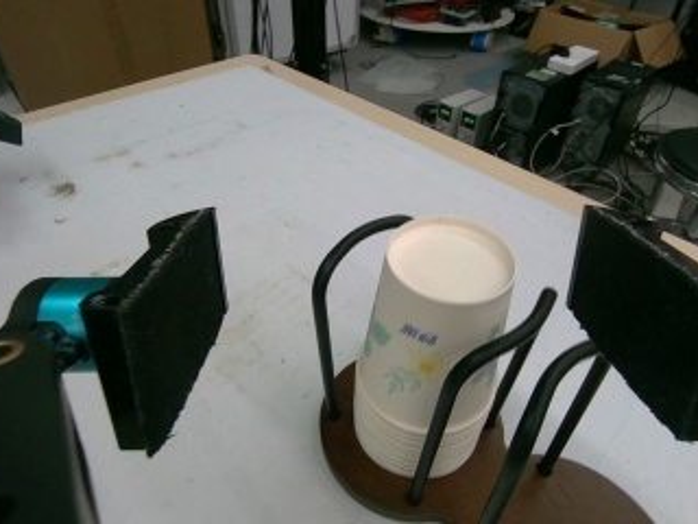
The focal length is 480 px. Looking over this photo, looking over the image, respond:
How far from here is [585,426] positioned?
0.936 feet

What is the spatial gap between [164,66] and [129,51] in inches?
5.98

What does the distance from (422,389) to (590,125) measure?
5.542 ft

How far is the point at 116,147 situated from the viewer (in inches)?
21.24

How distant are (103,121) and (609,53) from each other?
2.264 m

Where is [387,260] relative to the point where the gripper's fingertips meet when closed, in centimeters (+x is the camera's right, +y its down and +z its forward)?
(0.4, -0.7, 7.9)

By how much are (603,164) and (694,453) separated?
164.9 centimetres

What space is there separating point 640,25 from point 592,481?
101.67 inches

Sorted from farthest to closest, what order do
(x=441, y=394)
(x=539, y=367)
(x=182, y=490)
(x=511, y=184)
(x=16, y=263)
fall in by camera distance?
(x=511, y=184) → (x=16, y=263) → (x=539, y=367) → (x=182, y=490) → (x=441, y=394)

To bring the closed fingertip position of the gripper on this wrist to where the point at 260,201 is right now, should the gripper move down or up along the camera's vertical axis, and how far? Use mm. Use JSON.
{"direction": "up", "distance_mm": 64}

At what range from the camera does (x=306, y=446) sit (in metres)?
0.277

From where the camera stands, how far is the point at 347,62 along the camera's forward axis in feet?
8.721

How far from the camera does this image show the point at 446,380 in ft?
0.570

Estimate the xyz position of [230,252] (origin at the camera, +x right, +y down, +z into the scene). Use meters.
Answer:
(-0.101, -0.008, 0.406)

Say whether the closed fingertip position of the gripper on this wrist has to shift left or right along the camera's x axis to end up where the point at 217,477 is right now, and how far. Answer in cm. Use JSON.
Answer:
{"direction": "left", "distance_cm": 8.4}

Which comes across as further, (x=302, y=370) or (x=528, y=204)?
(x=528, y=204)

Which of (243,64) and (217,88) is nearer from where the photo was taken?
(217,88)

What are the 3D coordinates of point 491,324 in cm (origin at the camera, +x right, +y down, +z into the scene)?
(5.5, 2.4, 18.2)

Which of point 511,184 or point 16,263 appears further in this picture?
point 511,184

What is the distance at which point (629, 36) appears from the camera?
2.013m

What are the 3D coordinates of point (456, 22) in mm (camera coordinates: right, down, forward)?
(646, -1426, 2801)

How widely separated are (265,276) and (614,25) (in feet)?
8.039

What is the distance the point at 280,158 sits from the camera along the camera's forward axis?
52.4 centimetres

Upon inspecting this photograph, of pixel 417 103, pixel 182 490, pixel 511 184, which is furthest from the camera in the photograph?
pixel 417 103

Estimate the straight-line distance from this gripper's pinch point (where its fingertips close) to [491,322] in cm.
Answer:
8.3

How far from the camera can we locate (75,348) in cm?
7.7

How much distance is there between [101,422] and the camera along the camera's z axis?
0.942 feet
